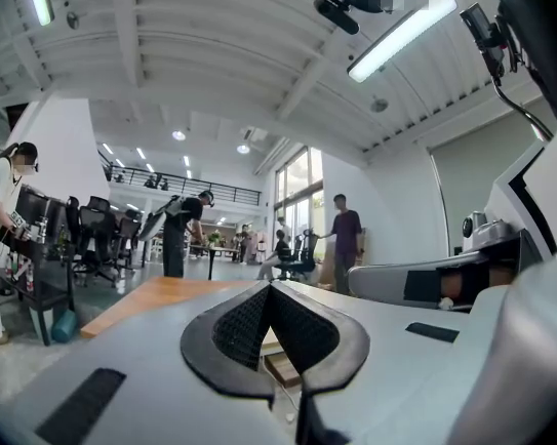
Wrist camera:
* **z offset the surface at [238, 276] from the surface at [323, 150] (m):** 1.42
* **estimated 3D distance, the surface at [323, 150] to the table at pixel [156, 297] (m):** 2.73
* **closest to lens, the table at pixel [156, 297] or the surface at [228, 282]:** table at pixel [156, 297]
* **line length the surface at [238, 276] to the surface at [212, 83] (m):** 3.90
